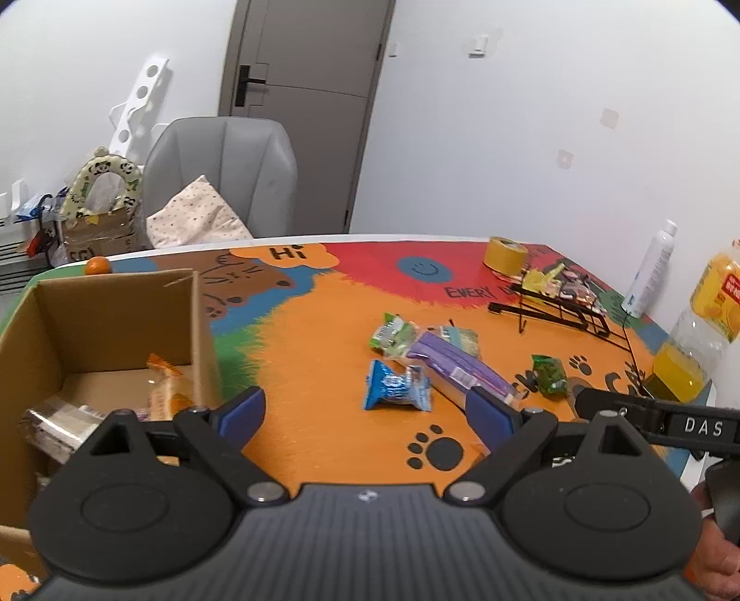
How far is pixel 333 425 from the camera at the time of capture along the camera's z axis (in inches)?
10.93

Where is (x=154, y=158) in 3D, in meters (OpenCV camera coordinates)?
(-0.610, -0.431, 0.781)

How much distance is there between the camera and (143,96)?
1177 millimetres

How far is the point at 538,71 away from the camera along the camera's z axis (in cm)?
82.7

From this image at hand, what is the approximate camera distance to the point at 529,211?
0.991 meters

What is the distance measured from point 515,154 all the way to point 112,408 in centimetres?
121.5

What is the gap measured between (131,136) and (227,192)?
0.898 meters

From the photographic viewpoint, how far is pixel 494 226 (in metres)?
1.145

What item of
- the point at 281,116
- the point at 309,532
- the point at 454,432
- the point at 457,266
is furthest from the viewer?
the point at 281,116

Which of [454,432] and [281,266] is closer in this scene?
[454,432]

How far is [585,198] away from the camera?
0.801 m

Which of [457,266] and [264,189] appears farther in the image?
[264,189]

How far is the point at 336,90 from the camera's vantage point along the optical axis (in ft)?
5.489

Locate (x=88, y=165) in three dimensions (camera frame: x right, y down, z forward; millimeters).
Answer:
(-1182, -609, 1006)

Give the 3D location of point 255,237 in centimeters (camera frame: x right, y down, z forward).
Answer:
(-34.5, -22.0, 100.4)

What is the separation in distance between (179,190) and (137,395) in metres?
0.844

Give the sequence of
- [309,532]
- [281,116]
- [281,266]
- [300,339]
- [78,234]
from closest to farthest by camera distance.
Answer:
1. [309,532]
2. [300,339]
3. [281,266]
4. [78,234]
5. [281,116]

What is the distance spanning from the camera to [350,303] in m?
0.436

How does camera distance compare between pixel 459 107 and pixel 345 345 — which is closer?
pixel 345 345

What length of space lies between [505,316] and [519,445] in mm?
441

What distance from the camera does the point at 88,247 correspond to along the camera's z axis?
123.2 cm

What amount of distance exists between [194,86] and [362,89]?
95.0cm

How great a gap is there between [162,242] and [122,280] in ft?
2.383
